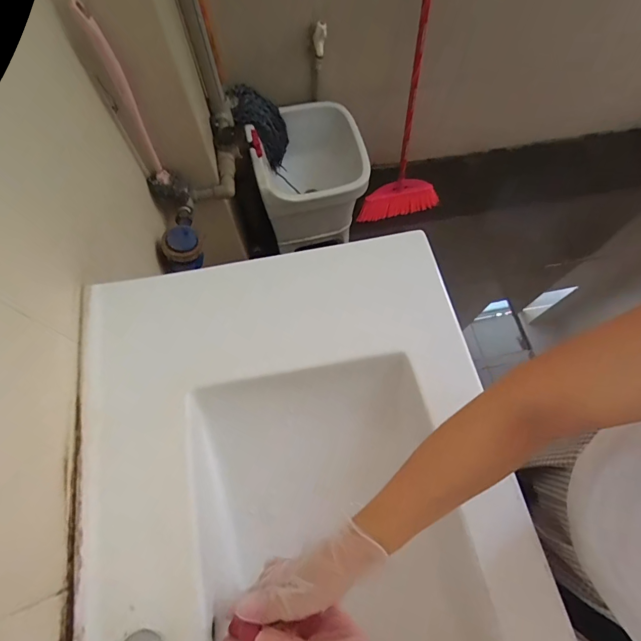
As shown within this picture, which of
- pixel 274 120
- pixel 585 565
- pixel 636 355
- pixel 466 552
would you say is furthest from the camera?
pixel 274 120

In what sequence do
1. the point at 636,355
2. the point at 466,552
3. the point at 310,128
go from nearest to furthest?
1. the point at 636,355
2. the point at 466,552
3. the point at 310,128

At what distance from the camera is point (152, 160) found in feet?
2.515

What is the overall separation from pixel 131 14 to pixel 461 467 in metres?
0.757

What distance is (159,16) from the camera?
587 mm

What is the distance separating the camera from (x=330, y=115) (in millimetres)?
1116

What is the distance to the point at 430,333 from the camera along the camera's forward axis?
1.835ft

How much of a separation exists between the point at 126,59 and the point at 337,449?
71.1cm

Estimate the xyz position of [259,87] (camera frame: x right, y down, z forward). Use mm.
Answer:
(-221, -847, 1358)

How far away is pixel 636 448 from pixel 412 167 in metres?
1.333

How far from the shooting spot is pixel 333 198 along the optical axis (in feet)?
3.498

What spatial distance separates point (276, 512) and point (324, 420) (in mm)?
131

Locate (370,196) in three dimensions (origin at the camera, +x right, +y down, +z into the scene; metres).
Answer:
(0.192, -0.472, 1.427)

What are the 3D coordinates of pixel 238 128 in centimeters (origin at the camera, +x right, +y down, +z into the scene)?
(-22.3, -52.4, 102.5)

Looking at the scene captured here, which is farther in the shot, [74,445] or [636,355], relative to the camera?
[74,445]

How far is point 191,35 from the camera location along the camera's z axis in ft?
2.501

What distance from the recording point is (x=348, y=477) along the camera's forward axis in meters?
0.499

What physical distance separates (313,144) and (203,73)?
1.531 ft

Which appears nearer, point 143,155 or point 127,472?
point 127,472

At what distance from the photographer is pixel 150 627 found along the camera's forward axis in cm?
36.5

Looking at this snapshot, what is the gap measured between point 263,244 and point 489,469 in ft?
4.031

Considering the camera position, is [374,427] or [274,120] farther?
[274,120]

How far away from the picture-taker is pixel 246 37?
1203 mm
